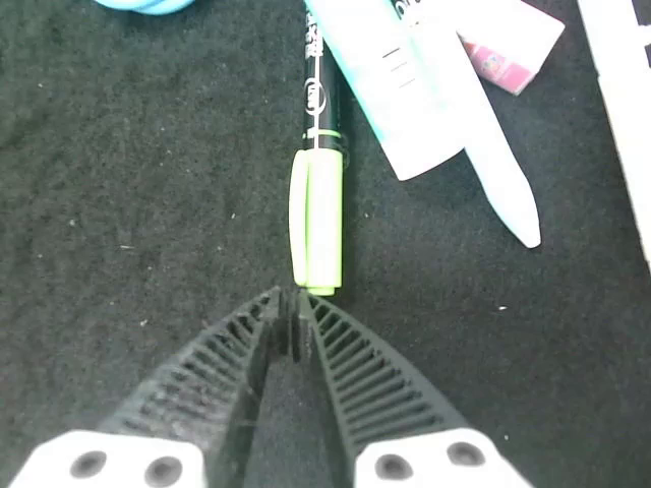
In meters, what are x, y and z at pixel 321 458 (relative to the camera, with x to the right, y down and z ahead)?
(0.001, 0.064, 0.136)

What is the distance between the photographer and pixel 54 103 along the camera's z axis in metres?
0.149

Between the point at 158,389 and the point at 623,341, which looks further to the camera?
the point at 623,341

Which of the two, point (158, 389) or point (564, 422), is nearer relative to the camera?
point (158, 389)

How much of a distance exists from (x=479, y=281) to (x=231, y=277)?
7.4cm

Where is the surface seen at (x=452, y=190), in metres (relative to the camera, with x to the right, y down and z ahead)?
(0.040, -0.015, 0.138)

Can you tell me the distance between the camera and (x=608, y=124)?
0.447ft

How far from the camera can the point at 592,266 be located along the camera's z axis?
13.4cm

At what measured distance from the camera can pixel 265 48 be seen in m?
0.146

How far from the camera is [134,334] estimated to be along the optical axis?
142 mm

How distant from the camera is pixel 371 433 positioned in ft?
0.263

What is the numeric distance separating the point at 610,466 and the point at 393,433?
0.092 m

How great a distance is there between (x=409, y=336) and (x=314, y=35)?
94 millimetres

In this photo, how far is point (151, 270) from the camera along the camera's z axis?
143 mm

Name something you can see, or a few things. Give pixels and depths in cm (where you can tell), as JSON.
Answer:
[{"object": "pink eraser", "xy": [512, 42], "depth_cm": 12.9}, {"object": "black-barrelled highlighter pen", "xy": [317, 219], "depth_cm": 13.2}, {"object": "white-and-mint tube", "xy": [392, 76]}]

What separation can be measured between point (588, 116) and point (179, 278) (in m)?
0.132

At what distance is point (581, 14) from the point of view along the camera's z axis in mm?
139
